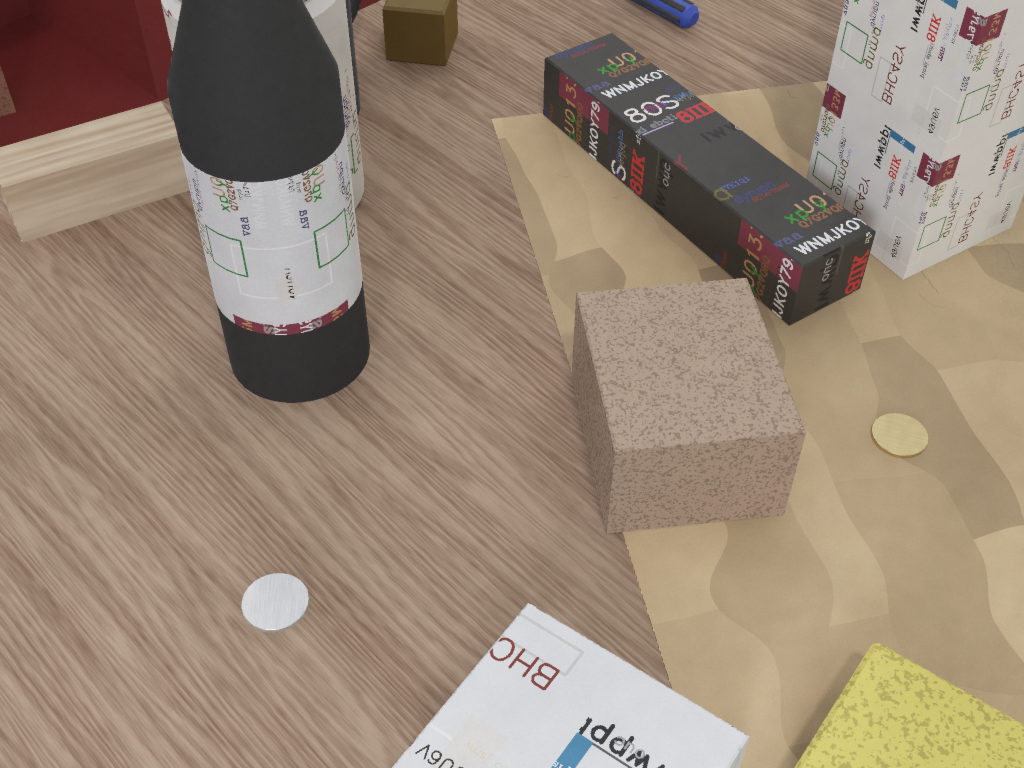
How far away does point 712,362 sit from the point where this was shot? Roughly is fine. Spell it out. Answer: forty-seven centimetres
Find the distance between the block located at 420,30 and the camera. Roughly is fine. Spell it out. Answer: sixty-eight centimetres
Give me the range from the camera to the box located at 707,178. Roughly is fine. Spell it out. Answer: fifty-seven centimetres
